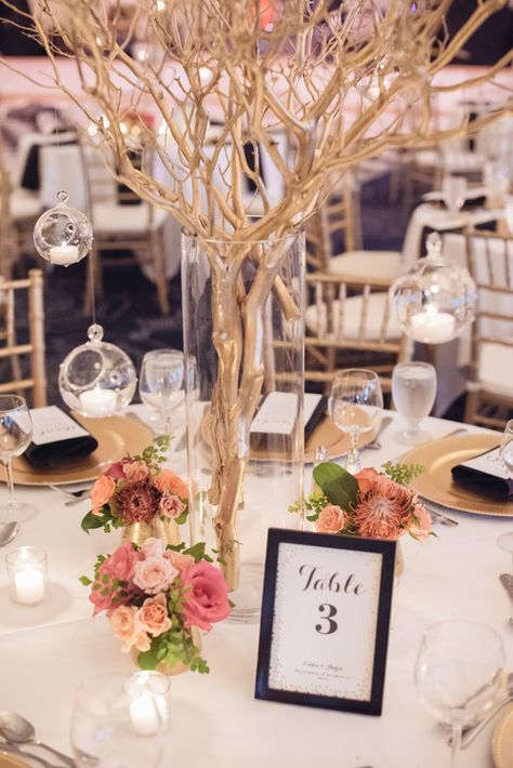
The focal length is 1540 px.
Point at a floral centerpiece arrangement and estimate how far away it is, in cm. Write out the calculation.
Position in the image: (159, 600)
Edge pixels: (100, 555), (208, 667)
Apparent size = √((208 - 100)² + (667 - 555)²) = 156 px
Real size ≈ 19.8 cm
Depth = focal length · real size / apparent size = 1540 · 19.8 / 156 = 195.5 cm
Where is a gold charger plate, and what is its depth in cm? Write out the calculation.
Position in the image: (311, 445)
Edge pixels: (207, 442), (373, 436)
Apparent size = √((373 - 207)² + (442 - 436)²) = 166 px
Real size ≈ 29.0 cm
Depth = focal length · real size / apparent size = 1540 · 29.0 / 166 = 269.0 cm
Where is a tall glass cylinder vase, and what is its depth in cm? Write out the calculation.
Position in the image: (244, 398)
Edge pixels: (244, 242), (244, 619)
Apparent size = 619 - 242 = 377 px
Real size ≈ 51.9 cm
Depth = focal length · real size / apparent size = 1540 · 51.9 / 377 = 212.0 cm
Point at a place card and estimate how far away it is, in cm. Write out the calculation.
Position in the image: (325, 620)
Edge pixels: (323, 706), (329, 535)
Apparent size = √((329 - 323)² + (706 - 535)²) = 171 px
Real size ≈ 21.8 cm
Depth = focal length · real size / apparent size = 1540 · 21.8 / 171 = 196.3 cm
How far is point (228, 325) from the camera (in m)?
2.071
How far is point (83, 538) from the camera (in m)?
2.370
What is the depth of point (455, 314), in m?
3.019
